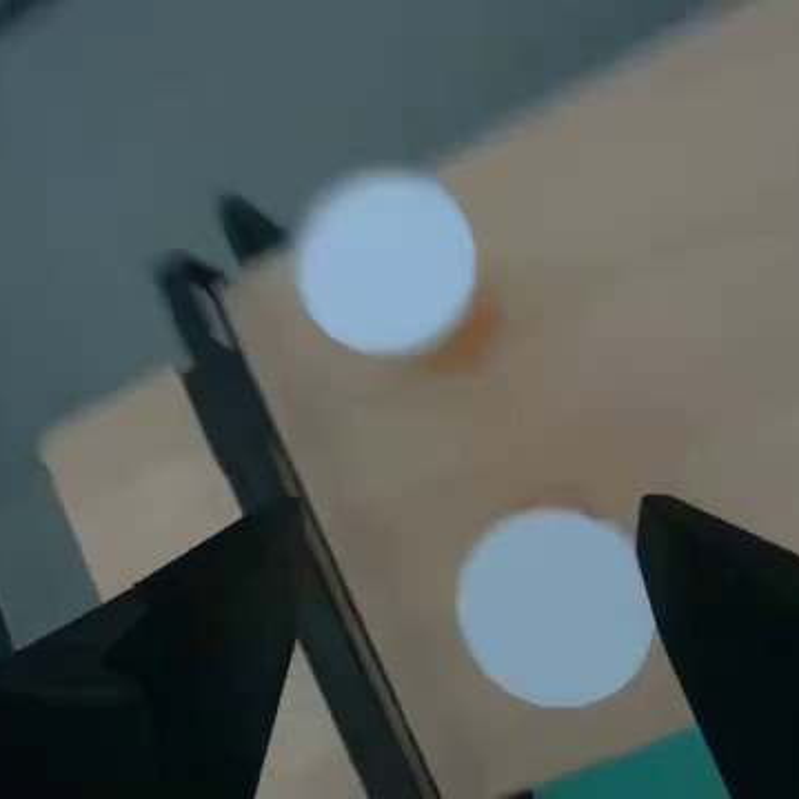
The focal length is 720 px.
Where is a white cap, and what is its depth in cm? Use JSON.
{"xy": [385, 240], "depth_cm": 17.8}
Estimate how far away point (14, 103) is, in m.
1.48
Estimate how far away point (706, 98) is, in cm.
22.3
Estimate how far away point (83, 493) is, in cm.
44.2
